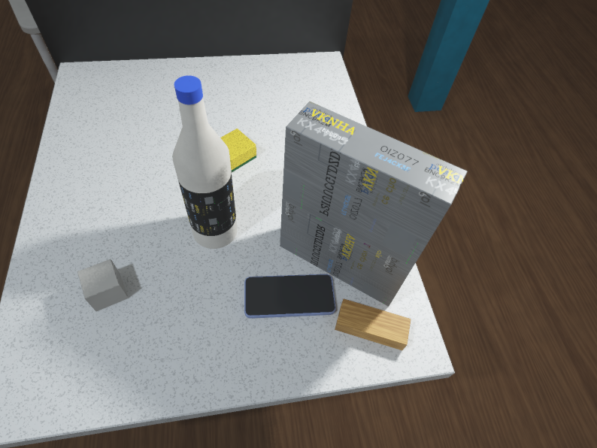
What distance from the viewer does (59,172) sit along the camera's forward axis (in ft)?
2.52

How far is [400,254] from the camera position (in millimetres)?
543

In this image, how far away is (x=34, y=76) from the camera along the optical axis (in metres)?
1.86

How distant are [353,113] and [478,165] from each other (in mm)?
1030

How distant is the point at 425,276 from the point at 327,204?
97.6cm

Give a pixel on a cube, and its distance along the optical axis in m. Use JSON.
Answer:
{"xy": [102, 285], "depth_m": 0.597}

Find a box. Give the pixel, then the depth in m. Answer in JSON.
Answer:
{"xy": [360, 200], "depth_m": 0.507}

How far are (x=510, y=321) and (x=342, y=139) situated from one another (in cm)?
115.0

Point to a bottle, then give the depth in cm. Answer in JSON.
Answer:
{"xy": [203, 170], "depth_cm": 54.0}

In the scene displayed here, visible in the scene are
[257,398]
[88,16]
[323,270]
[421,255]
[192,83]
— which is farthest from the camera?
[421,255]

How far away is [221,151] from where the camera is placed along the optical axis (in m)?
0.55

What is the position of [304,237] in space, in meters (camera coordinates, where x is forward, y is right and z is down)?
(0.642, 0.009, 0.020)

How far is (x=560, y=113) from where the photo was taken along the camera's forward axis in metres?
1.95

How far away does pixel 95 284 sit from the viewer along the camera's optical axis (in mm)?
597

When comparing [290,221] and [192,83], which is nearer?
[192,83]

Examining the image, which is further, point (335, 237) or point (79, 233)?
point (79, 233)

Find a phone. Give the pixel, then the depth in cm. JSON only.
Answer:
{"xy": [289, 295], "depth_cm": 64.9}

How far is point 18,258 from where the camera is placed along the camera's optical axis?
665mm

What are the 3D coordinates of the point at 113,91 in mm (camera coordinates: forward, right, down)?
(900, -399, -287)

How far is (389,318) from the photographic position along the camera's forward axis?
2.031 feet

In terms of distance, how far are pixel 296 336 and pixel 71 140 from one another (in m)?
0.58
